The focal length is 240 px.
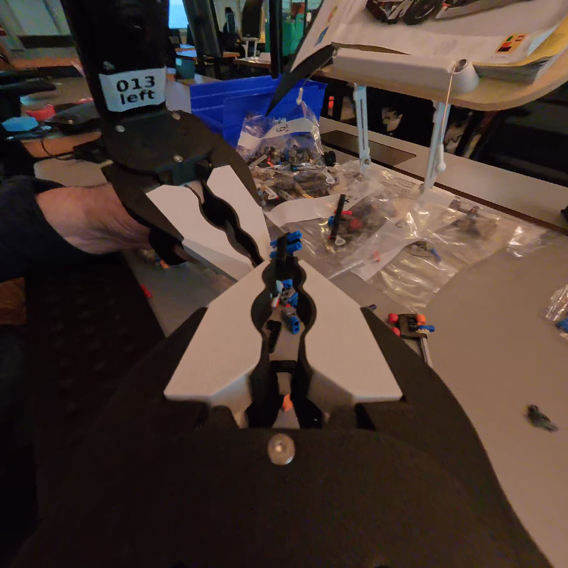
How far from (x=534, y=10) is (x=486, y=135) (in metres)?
1.123

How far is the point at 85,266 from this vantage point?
0.273 metres

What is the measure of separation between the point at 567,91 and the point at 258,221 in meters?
1.372

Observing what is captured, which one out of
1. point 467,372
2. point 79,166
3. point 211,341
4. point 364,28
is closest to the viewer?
point 211,341

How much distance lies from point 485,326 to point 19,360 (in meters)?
0.571

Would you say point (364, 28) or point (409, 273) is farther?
point (364, 28)

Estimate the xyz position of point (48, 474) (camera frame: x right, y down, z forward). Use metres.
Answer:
(-0.147, 0.119, 0.149)

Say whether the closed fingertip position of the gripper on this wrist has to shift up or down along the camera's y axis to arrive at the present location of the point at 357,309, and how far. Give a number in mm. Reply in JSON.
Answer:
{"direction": "down", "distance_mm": 25}

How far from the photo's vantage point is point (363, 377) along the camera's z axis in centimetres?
6.8

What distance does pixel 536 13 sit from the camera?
202 millimetres

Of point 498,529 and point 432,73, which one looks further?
point 432,73

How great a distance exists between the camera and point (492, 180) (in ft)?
1.478

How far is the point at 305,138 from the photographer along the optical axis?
48.6cm

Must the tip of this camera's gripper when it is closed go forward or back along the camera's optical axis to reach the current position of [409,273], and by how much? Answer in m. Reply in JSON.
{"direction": "forward", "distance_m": 0.135}

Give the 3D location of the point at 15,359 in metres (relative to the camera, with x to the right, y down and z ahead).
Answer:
(-0.363, 0.102, 0.323)

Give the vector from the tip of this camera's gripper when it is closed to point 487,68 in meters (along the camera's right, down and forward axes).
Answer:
(0.188, -0.185, 0.068)

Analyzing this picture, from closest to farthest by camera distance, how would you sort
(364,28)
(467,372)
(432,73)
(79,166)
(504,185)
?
(467,372), (432,73), (364,28), (504,185), (79,166)

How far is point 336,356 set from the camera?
2.93 inches

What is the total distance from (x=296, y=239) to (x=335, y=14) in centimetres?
48.6

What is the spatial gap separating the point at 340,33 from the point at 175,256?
0.404 meters

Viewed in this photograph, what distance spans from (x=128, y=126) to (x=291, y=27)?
321.9 centimetres

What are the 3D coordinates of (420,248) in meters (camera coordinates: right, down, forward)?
(0.180, -0.047, 0.314)

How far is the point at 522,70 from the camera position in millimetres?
203

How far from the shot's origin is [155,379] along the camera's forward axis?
67 millimetres

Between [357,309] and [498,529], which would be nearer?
[498,529]

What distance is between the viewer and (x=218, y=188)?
0.553ft

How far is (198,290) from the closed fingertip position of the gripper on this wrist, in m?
0.159
